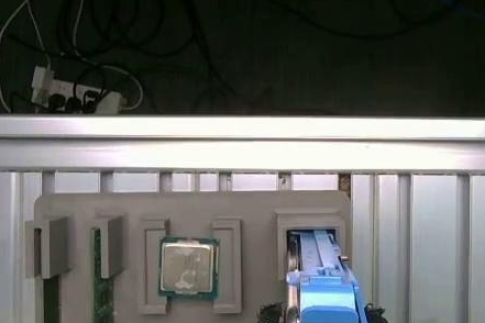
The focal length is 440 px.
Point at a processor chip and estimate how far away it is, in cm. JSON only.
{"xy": [187, 267], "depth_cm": 26.9}
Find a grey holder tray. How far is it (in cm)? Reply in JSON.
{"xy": [256, 218], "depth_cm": 28.1}
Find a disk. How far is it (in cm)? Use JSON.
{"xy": [327, 321], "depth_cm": 13.3}
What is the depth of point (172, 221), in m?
0.278
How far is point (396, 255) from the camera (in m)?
0.289
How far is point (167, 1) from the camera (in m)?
1.108
